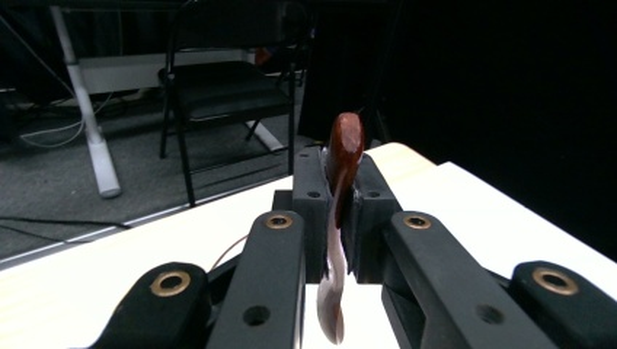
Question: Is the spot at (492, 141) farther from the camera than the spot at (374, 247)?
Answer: Yes

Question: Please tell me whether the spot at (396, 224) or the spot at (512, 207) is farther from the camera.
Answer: The spot at (512, 207)

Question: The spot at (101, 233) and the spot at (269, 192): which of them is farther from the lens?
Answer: The spot at (101, 233)

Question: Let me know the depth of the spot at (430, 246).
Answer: 6.6 cm

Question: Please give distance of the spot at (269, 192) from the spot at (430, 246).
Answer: 36.2 cm

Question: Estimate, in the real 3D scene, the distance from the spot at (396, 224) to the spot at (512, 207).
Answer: 45.2 cm

